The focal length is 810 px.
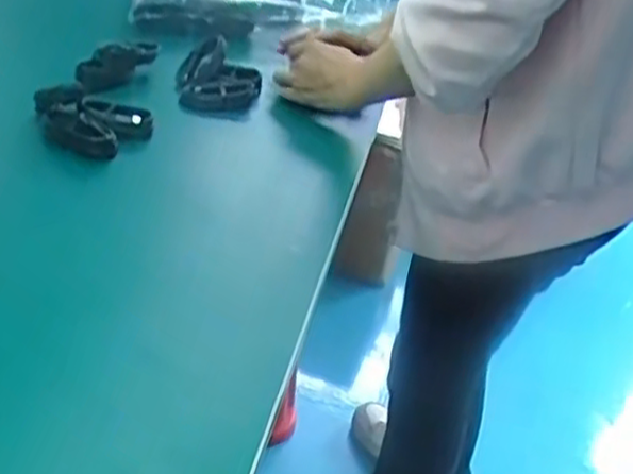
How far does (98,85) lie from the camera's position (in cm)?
76.6

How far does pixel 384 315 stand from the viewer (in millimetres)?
1783

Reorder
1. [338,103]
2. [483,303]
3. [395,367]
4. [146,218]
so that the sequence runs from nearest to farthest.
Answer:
[146,218]
[338,103]
[483,303]
[395,367]

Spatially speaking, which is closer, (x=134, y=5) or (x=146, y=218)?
(x=146, y=218)

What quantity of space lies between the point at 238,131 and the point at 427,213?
19.1cm

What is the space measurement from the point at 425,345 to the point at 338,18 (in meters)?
0.384

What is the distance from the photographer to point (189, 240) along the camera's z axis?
2.043 feet

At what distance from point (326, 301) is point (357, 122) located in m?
1.000

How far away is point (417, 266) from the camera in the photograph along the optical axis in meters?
0.813

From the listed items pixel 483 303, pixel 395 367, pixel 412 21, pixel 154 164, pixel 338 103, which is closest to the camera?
pixel 412 21

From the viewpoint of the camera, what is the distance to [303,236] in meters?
0.640

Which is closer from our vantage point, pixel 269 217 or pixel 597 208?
pixel 269 217

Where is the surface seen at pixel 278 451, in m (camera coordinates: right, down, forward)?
(-0.062, 0.345, 1.299)

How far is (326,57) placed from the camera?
76.1 centimetres

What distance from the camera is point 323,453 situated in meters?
1.310

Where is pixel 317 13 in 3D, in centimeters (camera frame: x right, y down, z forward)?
(0.1, -25.0, 90.4)

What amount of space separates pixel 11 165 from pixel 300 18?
415 millimetres

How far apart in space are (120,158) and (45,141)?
0.215ft

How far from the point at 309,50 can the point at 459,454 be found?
0.588 m

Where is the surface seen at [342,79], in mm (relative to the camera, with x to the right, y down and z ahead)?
(24, -151, 775)

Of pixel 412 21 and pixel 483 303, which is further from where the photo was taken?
pixel 483 303

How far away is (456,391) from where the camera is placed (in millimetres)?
987

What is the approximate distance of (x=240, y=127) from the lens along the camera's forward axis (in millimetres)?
758
